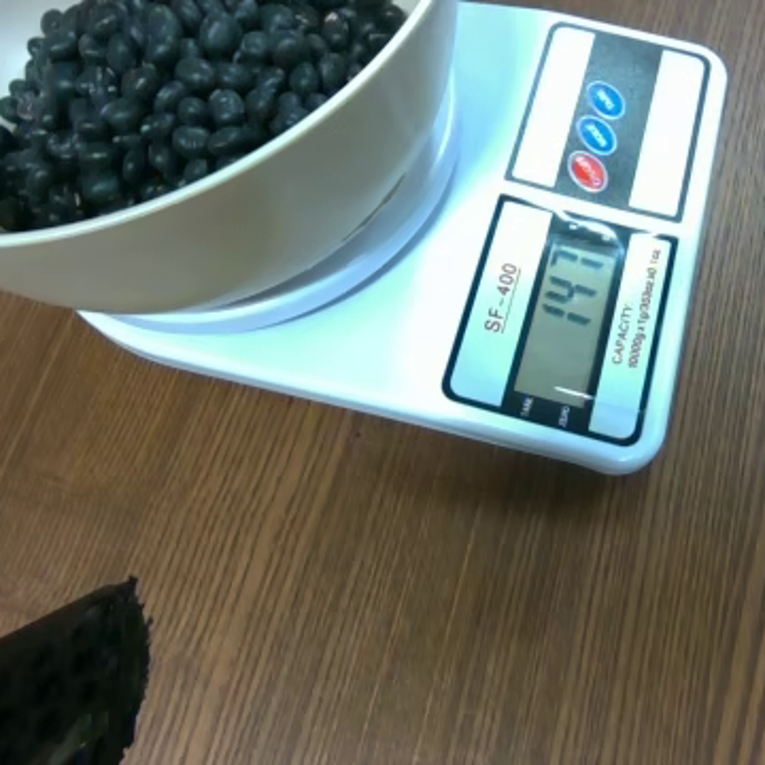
Q: Does the display measure less than 0.34 inches from side to side? Return a boolean.
A: False
Q: What's the depth to the display? No need to be exact.
A: Around 8 inches
